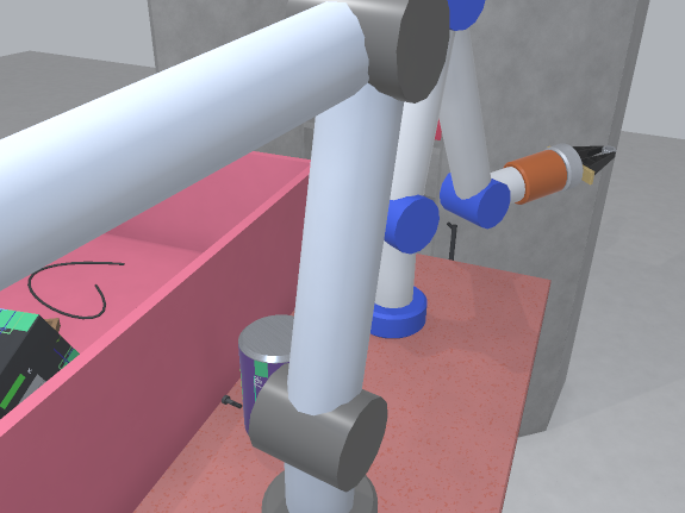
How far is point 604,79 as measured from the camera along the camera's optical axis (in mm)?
1297

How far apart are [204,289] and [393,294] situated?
0.25 metres

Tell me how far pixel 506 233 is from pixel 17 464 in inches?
45.76

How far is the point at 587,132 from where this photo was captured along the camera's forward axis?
1349 millimetres

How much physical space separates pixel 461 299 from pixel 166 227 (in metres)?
0.45

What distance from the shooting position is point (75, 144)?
0.28 m

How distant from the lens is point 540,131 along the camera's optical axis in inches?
51.75

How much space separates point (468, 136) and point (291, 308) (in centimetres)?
31.4

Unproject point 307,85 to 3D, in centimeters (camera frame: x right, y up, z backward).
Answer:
(-1.8, 9.2, -34.3)

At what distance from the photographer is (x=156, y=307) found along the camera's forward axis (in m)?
0.54

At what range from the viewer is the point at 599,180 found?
4.693ft

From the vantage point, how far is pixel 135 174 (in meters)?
0.29

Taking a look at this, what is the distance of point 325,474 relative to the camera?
453 mm

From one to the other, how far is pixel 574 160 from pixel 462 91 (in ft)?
0.94

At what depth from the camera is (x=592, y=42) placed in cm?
124.9

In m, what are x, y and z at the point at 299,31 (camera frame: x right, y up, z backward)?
(-0.023, 0.122, -0.346)

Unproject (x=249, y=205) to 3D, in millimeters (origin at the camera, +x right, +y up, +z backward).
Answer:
(-129, 72, -902)
